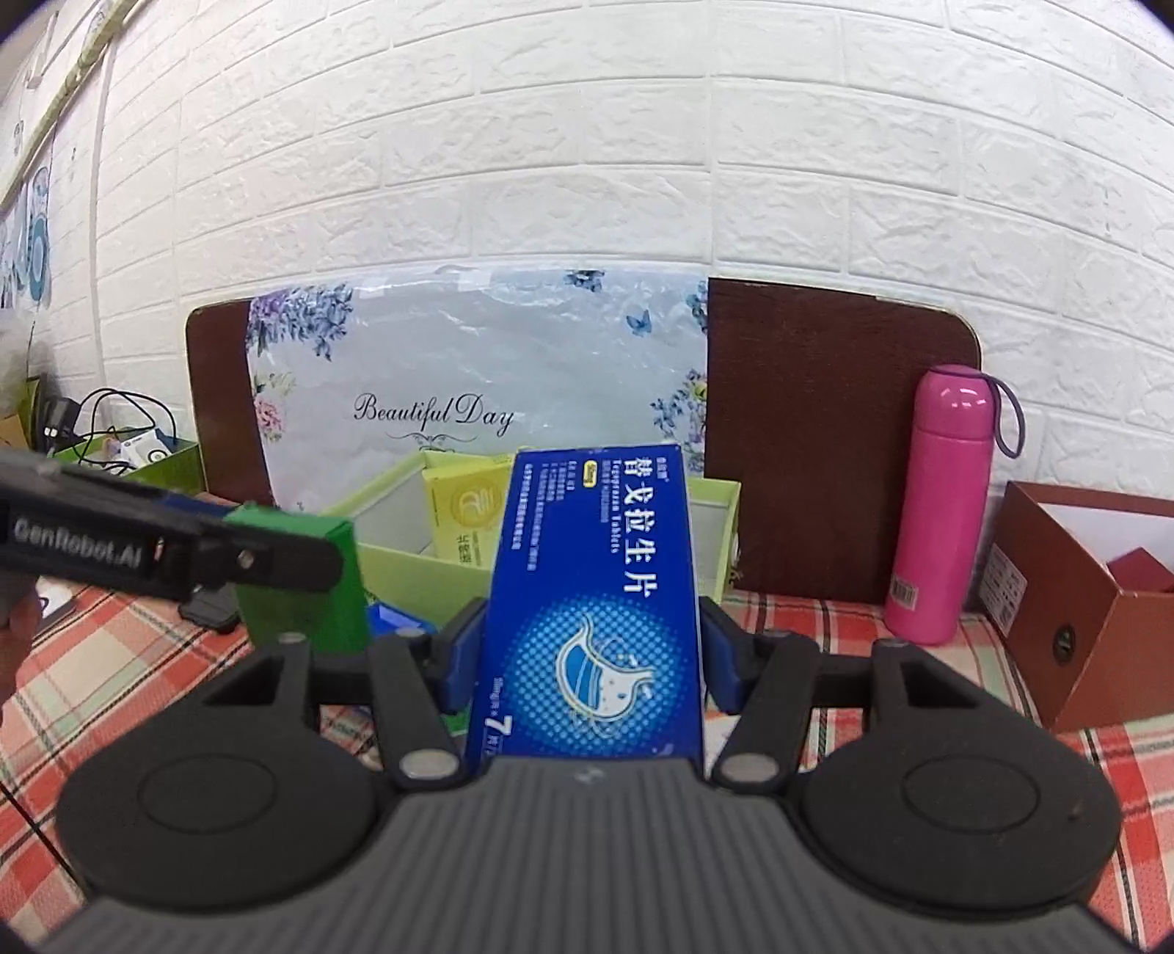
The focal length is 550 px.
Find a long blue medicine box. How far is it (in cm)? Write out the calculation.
Location: (595, 588)
Endpoints: (488, 601), (697, 604)
Span in pixels = √((697 − 488)² + (604 − 601)²) = 209 px
Physical span ≈ 5.1 cm
Distance from the camera = focal length × physical span / span in pixels = 550 × 5.1 / 209 = 13.4 cm
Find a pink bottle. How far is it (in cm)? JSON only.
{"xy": [940, 500], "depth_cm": 31.6}
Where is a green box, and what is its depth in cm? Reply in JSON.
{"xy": [311, 621], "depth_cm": 16.4}
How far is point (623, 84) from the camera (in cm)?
35.2
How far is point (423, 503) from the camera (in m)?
0.481
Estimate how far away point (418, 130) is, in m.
0.409
